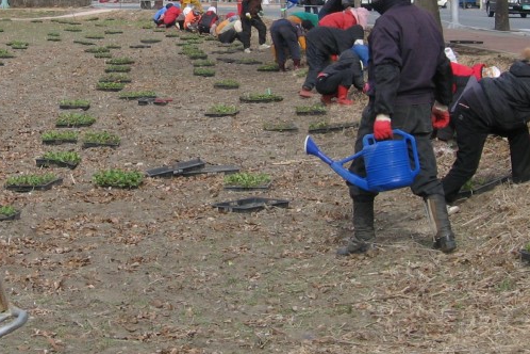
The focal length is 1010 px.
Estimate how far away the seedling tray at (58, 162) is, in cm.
894.5
